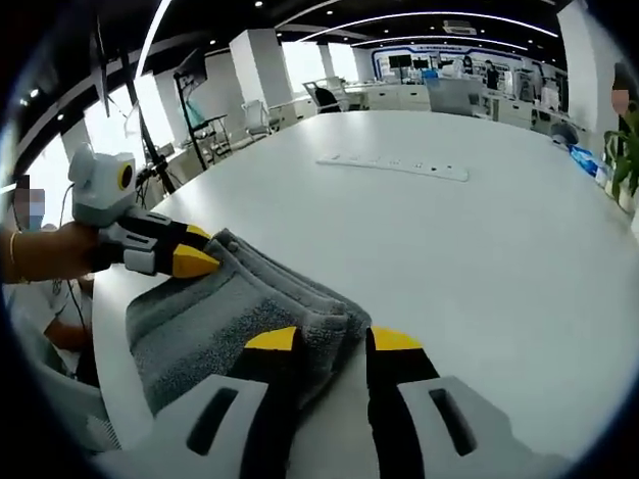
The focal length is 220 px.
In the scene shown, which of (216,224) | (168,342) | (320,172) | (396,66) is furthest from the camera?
(396,66)

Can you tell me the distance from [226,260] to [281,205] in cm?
14.7

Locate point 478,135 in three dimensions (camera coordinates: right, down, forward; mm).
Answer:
(436, -286, 422)

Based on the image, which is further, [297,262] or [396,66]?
[396,66]

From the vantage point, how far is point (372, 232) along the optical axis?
0.233 metres

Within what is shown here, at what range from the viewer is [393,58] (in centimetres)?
377.6

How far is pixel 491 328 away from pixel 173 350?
252mm

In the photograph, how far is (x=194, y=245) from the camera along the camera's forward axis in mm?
215

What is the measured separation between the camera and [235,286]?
0.174 metres

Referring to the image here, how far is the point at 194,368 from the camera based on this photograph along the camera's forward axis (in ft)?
0.376

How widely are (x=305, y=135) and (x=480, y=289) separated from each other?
68.1 centimetres

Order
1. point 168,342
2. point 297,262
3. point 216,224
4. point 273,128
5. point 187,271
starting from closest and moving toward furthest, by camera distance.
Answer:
1. point 168,342
2. point 187,271
3. point 297,262
4. point 216,224
5. point 273,128

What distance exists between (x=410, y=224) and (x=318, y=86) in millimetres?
2829

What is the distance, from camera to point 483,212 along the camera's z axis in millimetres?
210

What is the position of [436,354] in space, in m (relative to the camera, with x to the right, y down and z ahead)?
(0.082, 0.083, 0.120)

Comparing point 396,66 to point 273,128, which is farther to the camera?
point 396,66

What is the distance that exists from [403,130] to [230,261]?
1.840 feet

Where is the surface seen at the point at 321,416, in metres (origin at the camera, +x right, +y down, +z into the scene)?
(0.000, 0.118, 0.107)

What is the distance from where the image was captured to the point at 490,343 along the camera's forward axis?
109 mm

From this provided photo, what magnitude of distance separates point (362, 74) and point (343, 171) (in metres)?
6.755

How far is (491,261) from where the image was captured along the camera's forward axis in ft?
0.523

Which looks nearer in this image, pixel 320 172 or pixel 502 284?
pixel 502 284

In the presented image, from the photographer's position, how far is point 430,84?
153.4 centimetres
